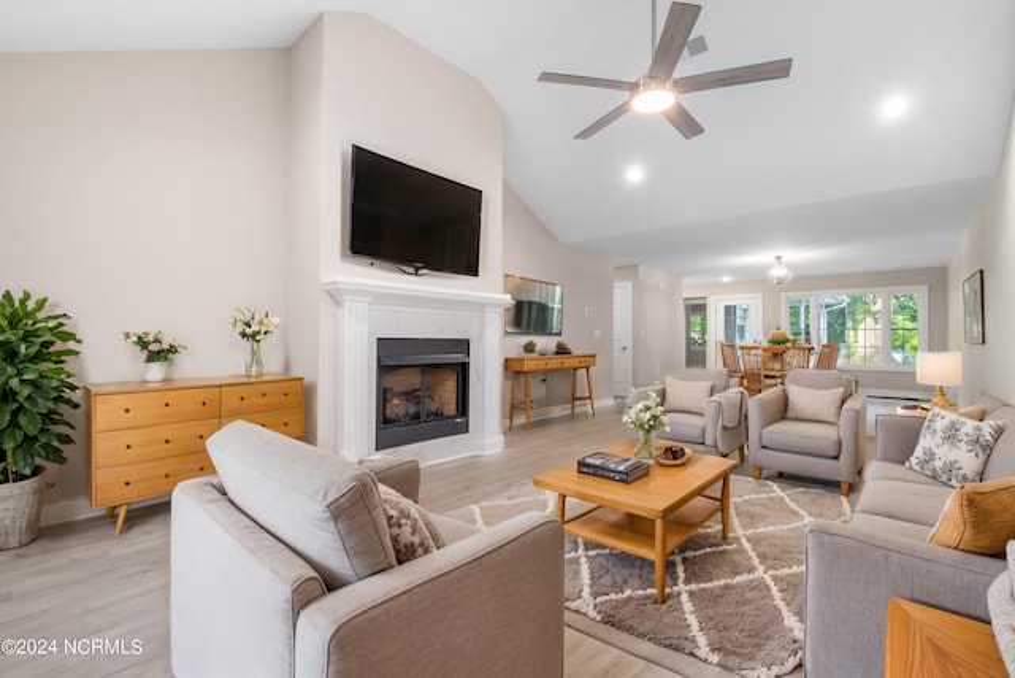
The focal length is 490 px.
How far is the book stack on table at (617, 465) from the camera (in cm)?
245.5
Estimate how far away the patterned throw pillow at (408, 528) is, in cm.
119.8
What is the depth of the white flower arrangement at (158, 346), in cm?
302.3
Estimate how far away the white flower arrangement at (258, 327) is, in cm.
341.8
